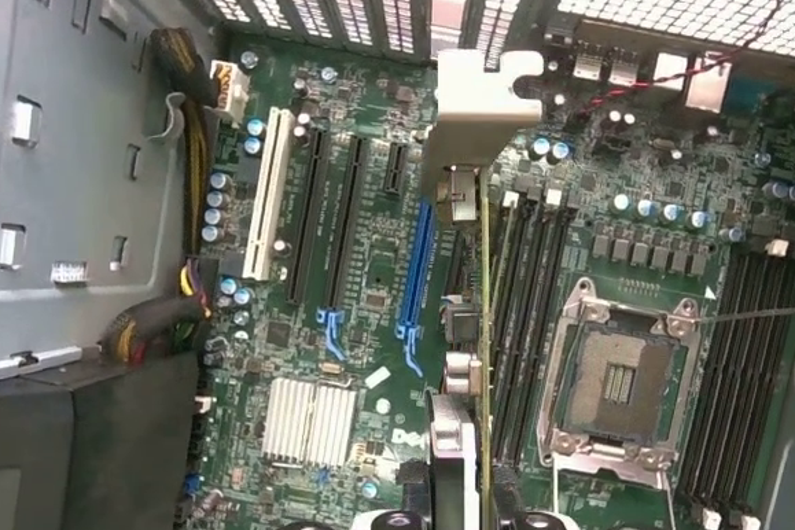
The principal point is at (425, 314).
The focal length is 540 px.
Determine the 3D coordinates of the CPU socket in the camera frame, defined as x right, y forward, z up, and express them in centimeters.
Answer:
(10.4, 28.6, -2.9)
